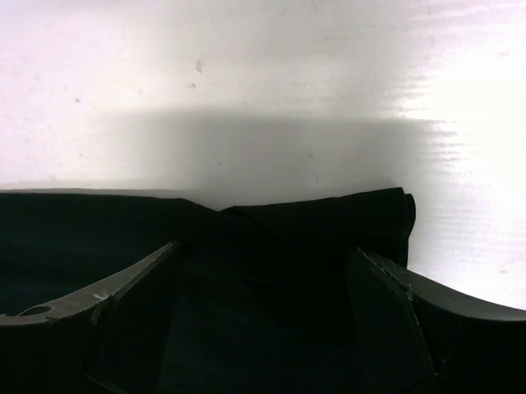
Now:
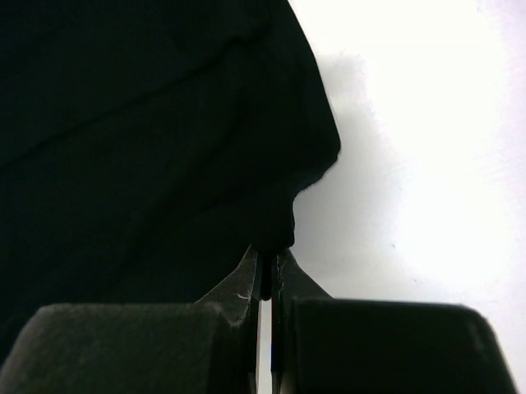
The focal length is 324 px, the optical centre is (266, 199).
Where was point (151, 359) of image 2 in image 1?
on the gripper
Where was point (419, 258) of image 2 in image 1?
out of view
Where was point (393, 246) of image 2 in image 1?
out of view
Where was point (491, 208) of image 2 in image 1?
out of view
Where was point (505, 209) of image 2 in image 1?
out of view
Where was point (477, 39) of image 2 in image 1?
out of view
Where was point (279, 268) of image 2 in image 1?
on the gripper
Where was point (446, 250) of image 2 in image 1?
out of view
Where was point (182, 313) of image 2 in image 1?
on the gripper
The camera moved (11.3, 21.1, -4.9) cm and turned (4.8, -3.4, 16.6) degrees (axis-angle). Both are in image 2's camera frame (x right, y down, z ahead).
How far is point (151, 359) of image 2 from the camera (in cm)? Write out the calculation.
Match in image 1: it moves with the camera, so can't triangulate
Depth by eye ~ 3.0 cm
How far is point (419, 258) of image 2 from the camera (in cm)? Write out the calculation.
Match in image 1: out of view, so can't triangulate
Depth by eye ~ 22.8 cm
